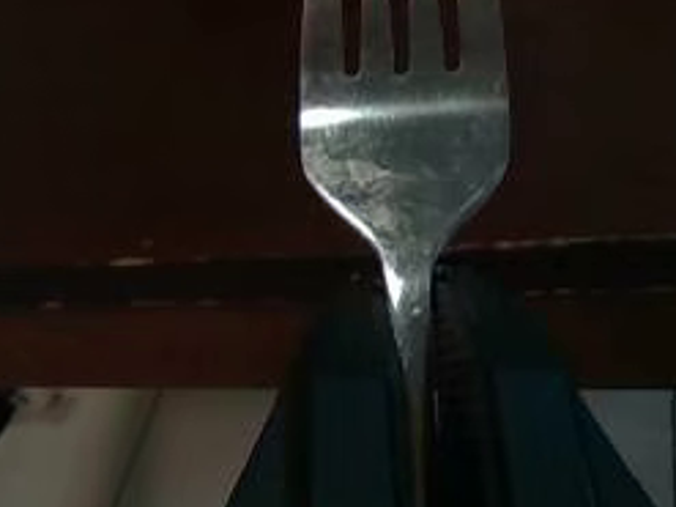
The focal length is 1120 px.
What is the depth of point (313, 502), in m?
0.075
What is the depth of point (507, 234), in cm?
25.0
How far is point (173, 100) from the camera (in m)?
0.355
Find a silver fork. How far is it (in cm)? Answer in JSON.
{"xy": [403, 146], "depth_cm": 11.8}
